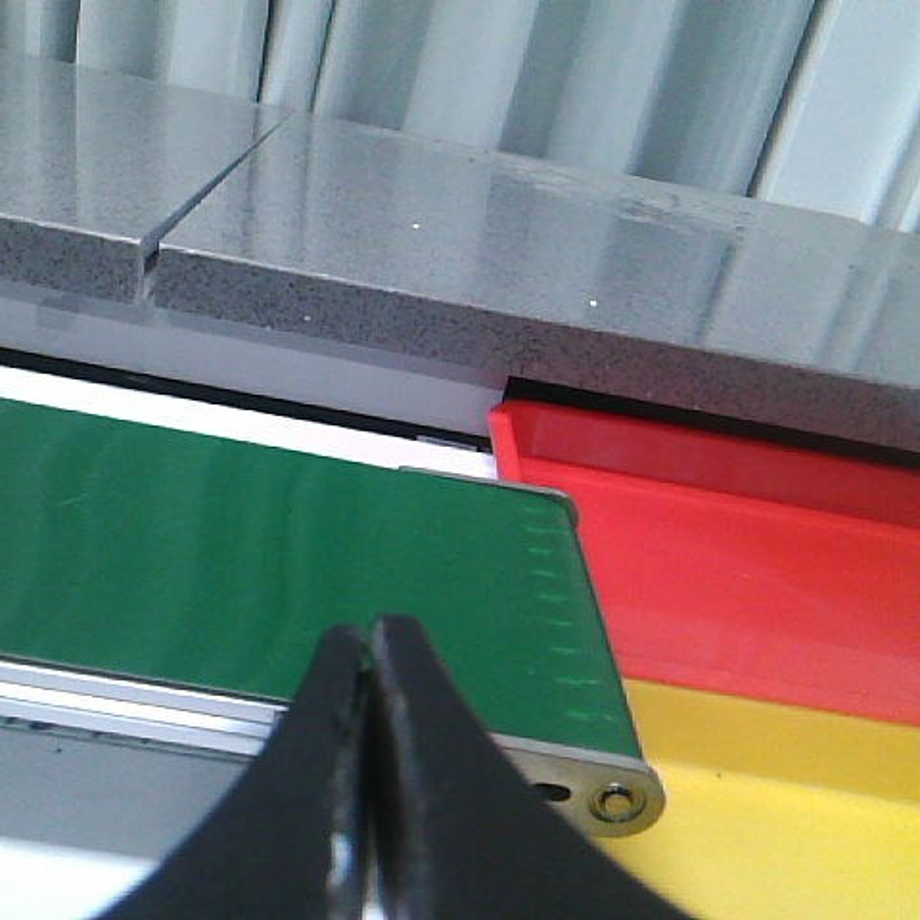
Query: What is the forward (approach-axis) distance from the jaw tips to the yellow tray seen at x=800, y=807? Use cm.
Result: Along the tool axis, the yellow tray seen at x=800, y=807 sits beyond the tool tip by 17.7 cm.
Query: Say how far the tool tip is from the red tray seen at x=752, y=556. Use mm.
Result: The distance from the fingertips to the red tray seen at x=752, y=556 is 442 mm.
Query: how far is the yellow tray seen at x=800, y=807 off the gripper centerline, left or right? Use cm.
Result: To be in line with the yellow tray seen at x=800, y=807, the fingertips should slide 15.8 cm to the right.
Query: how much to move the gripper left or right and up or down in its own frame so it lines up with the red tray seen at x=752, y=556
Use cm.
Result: Aligning the claw with the red tray seen at x=752, y=556 in the tool frame takes 20.9 cm to the right and 16.7 cm down.
